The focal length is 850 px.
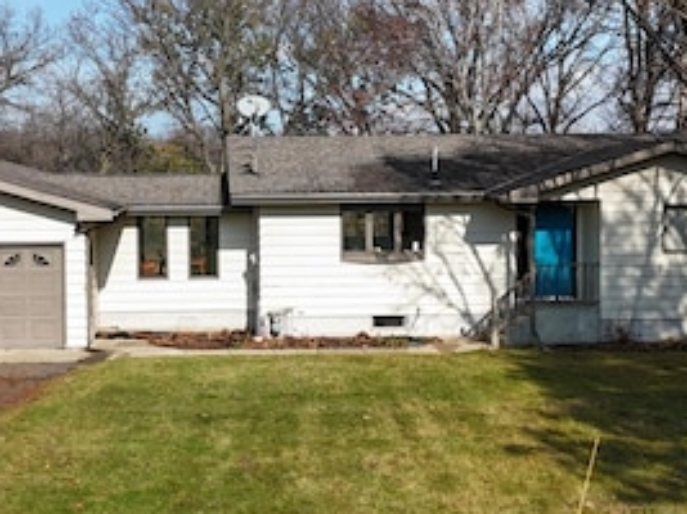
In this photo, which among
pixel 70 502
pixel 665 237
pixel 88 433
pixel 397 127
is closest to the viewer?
pixel 70 502

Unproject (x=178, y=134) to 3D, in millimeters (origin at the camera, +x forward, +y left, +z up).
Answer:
(36108, 7112, 5245)

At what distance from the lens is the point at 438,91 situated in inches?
1151

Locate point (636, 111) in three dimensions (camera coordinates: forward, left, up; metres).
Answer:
(29.89, -9.86, 4.95)

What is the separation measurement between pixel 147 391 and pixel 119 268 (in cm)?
608

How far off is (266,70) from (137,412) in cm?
2653

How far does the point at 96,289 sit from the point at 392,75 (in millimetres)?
16307

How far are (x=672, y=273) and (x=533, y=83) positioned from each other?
14.6 meters

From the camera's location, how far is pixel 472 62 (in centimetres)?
2768

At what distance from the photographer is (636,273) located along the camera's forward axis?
635 inches

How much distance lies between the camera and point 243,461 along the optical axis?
28.2ft

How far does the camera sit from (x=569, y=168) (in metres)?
16.1

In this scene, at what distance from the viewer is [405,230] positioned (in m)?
17.1

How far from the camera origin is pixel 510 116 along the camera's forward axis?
29.6 metres

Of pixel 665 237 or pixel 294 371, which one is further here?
pixel 665 237

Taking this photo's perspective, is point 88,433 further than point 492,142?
No

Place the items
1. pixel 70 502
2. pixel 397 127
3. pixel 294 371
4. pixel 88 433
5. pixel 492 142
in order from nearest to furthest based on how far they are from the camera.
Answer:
1. pixel 70 502
2. pixel 88 433
3. pixel 294 371
4. pixel 492 142
5. pixel 397 127

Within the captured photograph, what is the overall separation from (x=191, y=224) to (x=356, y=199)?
3547mm

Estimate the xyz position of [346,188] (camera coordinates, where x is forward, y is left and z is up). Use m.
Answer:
(16.45, -0.01, 1.31)

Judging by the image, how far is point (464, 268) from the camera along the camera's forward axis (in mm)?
16886

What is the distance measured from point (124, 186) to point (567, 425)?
11611 millimetres

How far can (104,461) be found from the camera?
28.0 ft

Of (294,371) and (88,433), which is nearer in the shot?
(88,433)
